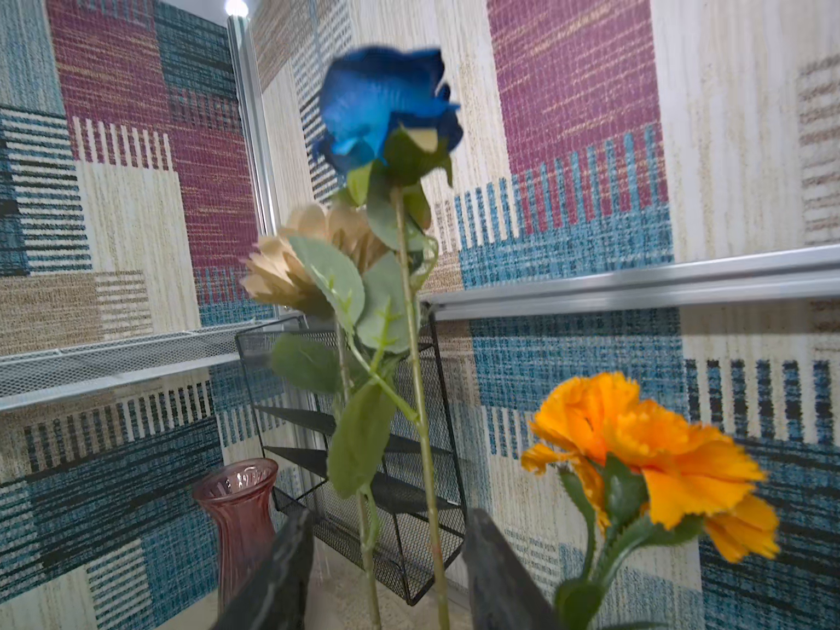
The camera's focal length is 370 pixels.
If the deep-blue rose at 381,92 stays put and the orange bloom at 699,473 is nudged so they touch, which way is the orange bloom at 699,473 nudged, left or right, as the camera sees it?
left
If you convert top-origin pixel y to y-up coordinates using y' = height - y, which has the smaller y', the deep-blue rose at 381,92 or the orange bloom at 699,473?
the orange bloom
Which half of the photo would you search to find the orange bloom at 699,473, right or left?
right
